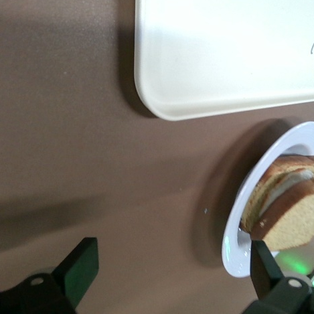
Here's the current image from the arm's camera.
I need the distance between the fingertips and the plate seen at (235, 249).

Approximately 16 centimeters

